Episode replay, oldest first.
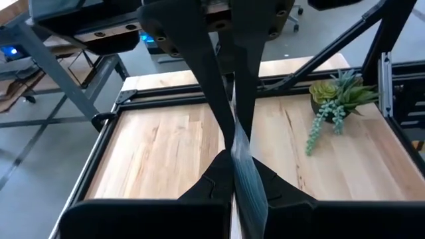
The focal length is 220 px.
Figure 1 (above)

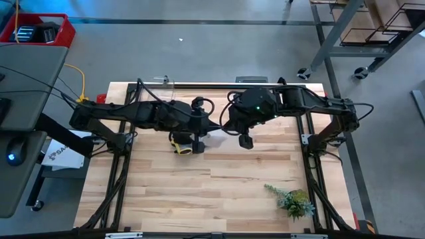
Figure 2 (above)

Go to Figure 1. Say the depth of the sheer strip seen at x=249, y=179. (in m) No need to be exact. 0.07 metres
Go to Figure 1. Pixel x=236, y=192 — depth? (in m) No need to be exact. 0.09 metres
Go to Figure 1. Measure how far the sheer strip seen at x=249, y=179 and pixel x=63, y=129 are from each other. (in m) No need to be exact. 2.35 metres
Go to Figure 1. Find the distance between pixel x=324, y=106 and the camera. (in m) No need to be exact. 0.49 metres
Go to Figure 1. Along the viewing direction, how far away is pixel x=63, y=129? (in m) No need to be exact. 1.96 metres
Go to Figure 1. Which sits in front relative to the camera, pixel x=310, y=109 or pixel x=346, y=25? pixel x=310, y=109
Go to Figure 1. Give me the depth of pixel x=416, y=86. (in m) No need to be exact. 0.57 metres
